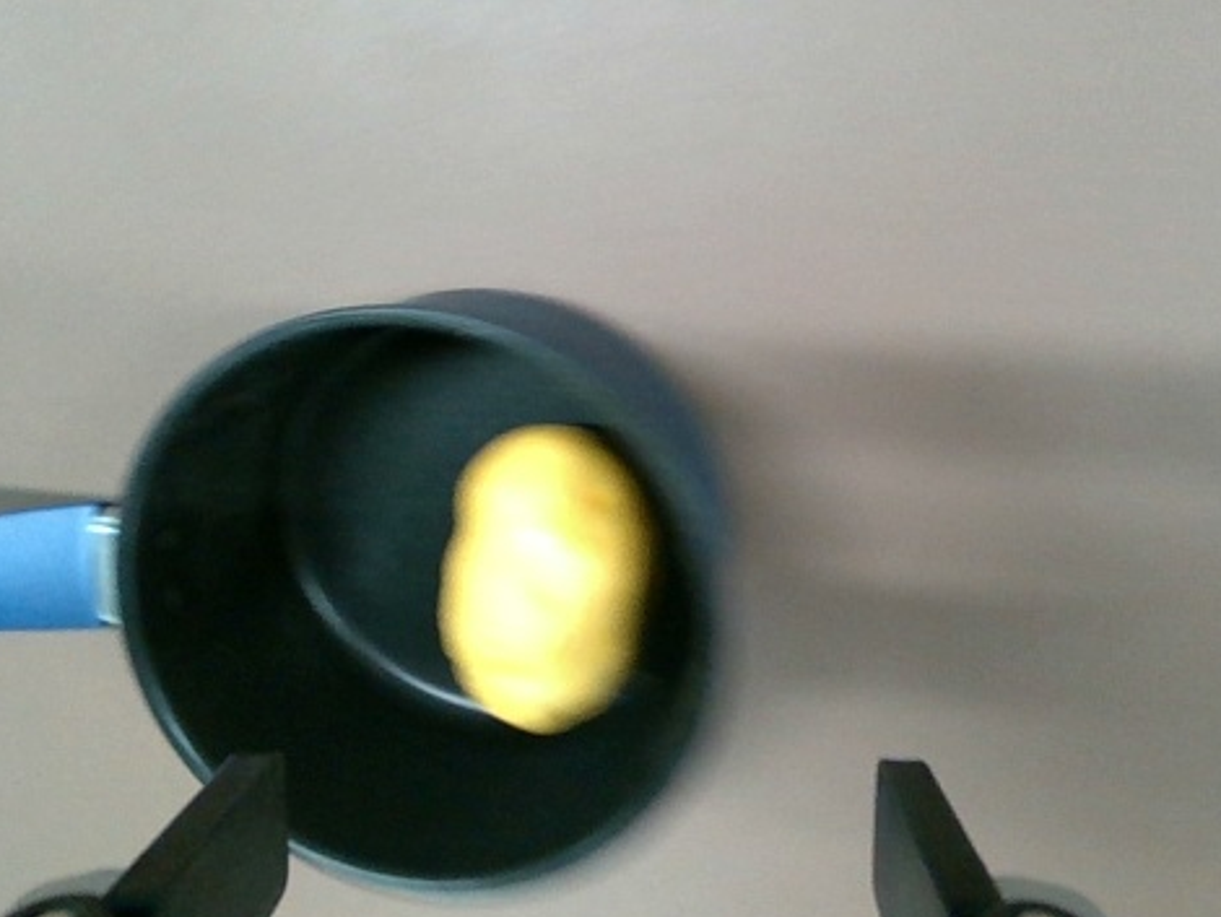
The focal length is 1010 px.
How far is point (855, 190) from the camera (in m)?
0.302
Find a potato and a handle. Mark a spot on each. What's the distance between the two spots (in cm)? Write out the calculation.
Potato: at (549, 554), depth ≈ 27.9 cm
Handle: at (16, 570), depth ≈ 26.4 cm
Gap in the image plane ≈ 14.0 cm
Depth gap = 27.9 − 26.4 = 1.5 cm
Total distance = √(gap in the image plane² + depth gap²) = √(14.0² + 1.5²) = 14.1 cm
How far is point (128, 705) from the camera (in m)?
0.388
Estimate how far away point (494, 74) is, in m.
0.312
